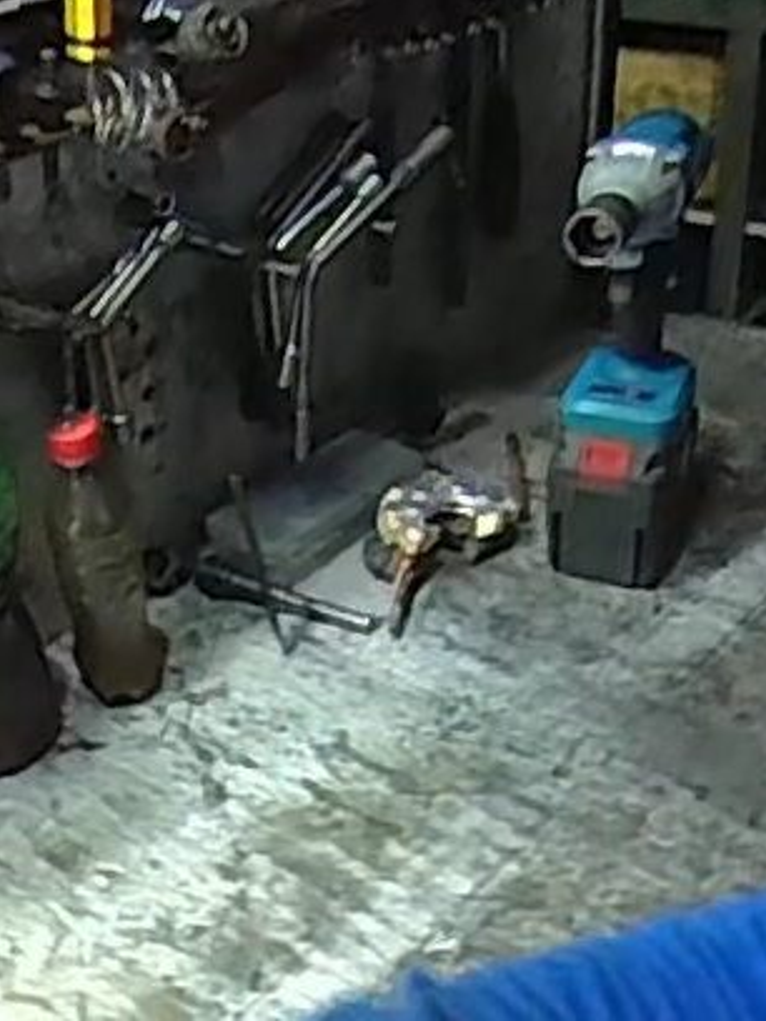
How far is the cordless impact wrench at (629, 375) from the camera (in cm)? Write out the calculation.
Edges: (638, 113), (620, 586)
True span across the view ~ 29.4 cm
Span in the image = sqrt((638 - 620)**2 + (586 - 113)**2) = 473 px
Focal length ~ 1430 px
Distance from the camera = focal length * true span / span in the image = 1430 * 29.4 / 473 = 88.9 cm
